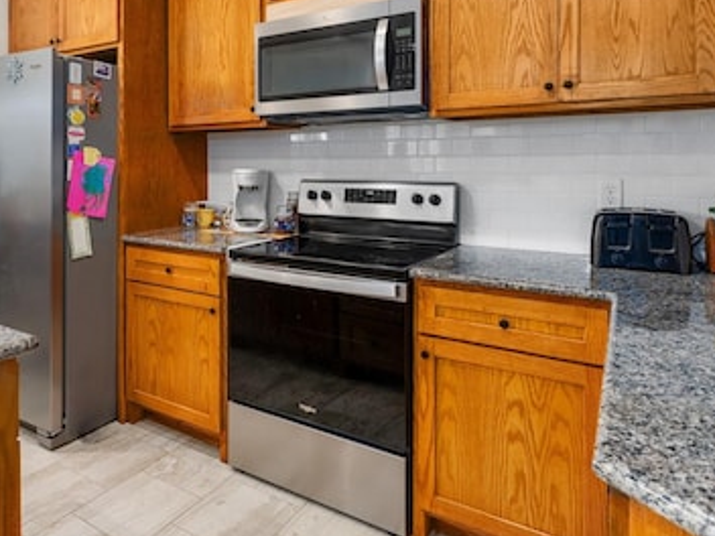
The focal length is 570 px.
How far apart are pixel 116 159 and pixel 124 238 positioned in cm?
37

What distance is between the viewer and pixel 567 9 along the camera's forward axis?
1886 millimetres

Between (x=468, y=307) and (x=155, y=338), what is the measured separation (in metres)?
1.43

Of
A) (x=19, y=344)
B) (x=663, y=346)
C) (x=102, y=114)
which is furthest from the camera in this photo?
(x=102, y=114)

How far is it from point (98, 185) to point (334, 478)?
5.08ft

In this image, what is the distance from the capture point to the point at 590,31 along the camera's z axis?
6.15ft

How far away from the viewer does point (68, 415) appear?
94.4 inches

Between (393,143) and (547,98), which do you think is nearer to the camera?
(547,98)

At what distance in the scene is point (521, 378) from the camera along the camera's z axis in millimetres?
1810

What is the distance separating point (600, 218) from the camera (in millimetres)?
2021

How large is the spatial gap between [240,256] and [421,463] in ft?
3.11

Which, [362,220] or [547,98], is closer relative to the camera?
[547,98]

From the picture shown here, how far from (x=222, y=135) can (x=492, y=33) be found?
151cm

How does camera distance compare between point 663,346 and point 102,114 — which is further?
point 102,114

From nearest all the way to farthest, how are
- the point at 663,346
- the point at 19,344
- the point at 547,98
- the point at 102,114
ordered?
the point at 19,344
the point at 663,346
the point at 547,98
the point at 102,114

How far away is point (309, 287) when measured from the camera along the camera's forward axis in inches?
80.2

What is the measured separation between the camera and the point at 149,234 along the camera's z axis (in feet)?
8.48

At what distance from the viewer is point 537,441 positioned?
71.6 inches

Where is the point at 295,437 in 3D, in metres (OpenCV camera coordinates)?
(-0.24, 0.61, 2.16)

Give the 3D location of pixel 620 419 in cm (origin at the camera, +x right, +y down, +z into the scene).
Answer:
(33, 19, 84)

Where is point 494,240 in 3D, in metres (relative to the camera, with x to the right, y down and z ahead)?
(0.52, -0.12, 2.39)

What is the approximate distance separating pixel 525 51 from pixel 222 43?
4.26ft

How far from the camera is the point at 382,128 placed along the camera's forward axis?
8.29ft
